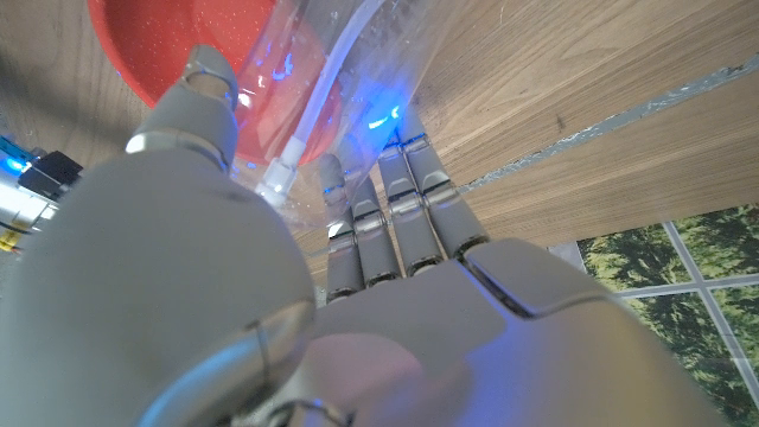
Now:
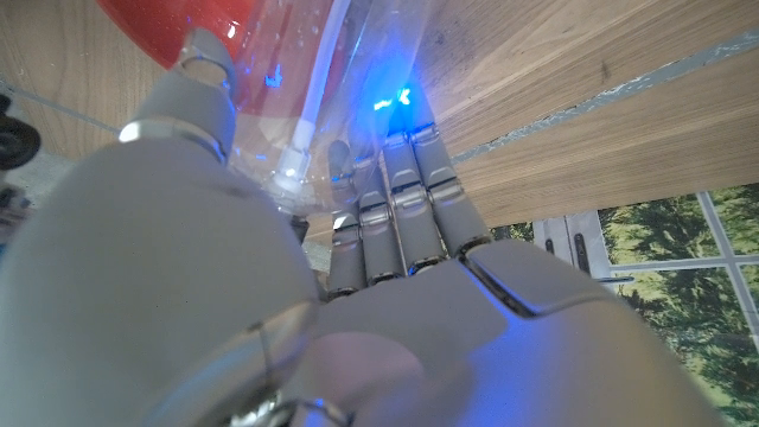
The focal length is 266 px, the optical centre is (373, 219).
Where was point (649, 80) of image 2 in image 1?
[598, 129]
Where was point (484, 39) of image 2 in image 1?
[454, 100]
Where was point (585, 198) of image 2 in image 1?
[563, 230]
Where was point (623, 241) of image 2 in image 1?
[603, 270]
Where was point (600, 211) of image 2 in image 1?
[579, 242]
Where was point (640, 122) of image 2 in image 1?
[599, 163]
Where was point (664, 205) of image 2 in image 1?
[636, 235]
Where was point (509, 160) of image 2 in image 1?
[488, 199]
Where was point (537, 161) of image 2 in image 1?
[514, 199]
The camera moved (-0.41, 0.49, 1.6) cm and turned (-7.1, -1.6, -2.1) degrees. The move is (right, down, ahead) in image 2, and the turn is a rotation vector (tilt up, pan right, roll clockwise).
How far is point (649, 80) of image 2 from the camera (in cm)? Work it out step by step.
Match in image 1: (598, 129)
Lens distortion: small, but non-square pixels can throw off triangulation
Estimated depth ≈ 23.1 cm
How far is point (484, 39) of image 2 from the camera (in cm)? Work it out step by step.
Match in image 1: (454, 100)
Lens distortion: small, but non-square pixels can throw off triangulation
Estimated depth ≈ 21.7 cm
